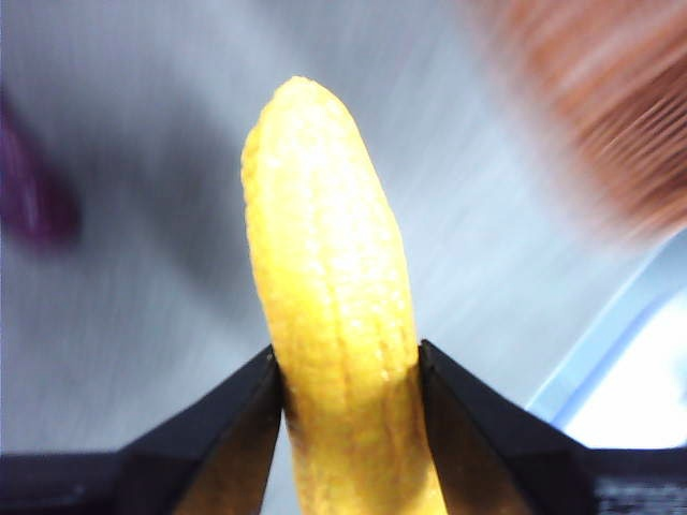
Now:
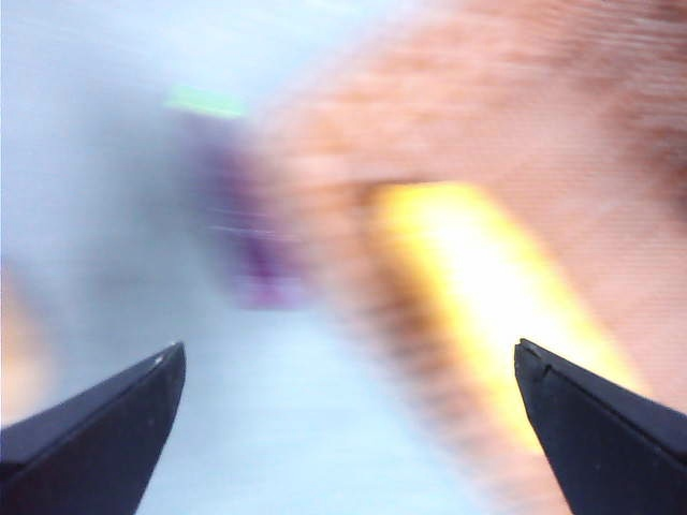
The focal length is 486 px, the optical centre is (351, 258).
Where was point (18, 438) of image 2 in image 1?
on the gripper
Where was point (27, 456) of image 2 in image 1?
on the gripper
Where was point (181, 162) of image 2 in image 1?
out of view
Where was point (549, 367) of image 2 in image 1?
on the gripper
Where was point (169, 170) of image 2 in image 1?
out of view
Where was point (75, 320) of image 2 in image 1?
out of view
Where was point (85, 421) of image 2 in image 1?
on the gripper
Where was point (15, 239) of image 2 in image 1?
out of view
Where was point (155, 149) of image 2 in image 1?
out of view
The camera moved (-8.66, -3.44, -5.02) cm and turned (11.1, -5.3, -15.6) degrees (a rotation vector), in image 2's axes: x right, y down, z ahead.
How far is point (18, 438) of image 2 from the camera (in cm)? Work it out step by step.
In image 1: it moves with the camera, so can't triangulate
Estimated depth ≈ 8.2 cm
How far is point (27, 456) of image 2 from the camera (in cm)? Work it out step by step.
In image 1: it moves with the camera, so can't triangulate
Estimated depth ≈ 7.6 cm
